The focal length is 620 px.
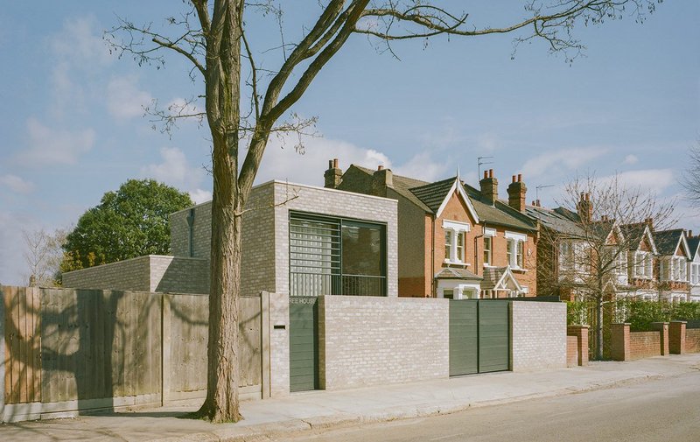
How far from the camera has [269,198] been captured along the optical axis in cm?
1742

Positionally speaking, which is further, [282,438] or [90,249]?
[90,249]

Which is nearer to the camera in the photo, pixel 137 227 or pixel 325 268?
pixel 325 268

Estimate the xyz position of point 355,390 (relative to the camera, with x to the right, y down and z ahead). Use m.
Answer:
(0.13, 3.94, 14.43)

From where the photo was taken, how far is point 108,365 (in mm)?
11156

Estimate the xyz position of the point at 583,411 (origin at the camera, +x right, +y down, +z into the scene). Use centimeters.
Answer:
(461, 377, 1228)

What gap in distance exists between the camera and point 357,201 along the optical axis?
19078mm

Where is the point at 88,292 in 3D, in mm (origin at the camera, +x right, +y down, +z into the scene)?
(-4629, 1272, 11008)

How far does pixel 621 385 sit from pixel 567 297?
1826cm

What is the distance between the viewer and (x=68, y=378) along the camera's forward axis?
1063 cm

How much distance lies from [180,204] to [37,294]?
40.7 m

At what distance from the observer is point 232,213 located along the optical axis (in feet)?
34.3

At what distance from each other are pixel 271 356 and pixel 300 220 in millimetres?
5348

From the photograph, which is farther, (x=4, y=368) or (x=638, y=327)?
(x=638, y=327)

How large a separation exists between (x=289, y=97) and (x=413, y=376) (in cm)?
868

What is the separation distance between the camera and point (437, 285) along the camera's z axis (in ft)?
94.6

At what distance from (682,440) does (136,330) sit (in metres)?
9.28

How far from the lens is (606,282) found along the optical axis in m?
26.3

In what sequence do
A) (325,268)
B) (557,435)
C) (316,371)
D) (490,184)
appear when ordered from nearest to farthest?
(557,435) < (316,371) < (325,268) < (490,184)

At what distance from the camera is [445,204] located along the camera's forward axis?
29797 millimetres

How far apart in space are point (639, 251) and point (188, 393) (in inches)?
1488

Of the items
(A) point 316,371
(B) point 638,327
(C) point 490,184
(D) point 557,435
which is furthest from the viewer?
(C) point 490,184

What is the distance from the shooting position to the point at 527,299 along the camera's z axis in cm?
2283
